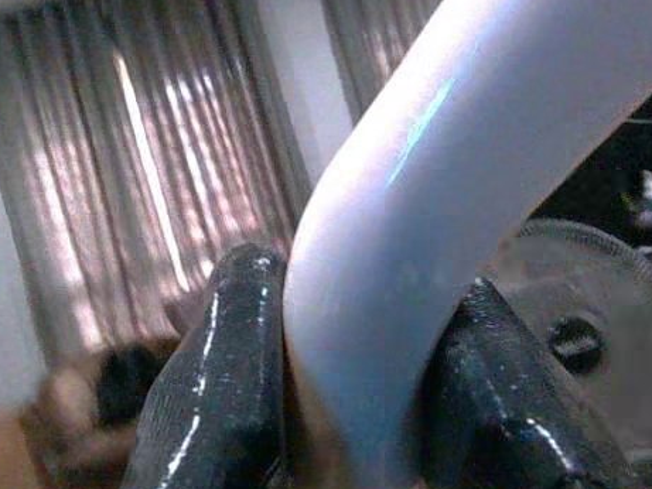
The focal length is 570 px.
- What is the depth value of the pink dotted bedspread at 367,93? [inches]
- pink dotted bedspread not visible
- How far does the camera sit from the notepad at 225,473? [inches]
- not found
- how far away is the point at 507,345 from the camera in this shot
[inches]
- 2.5 inches
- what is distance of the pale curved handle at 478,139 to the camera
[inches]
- 2.4 inches
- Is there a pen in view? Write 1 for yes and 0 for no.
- 0
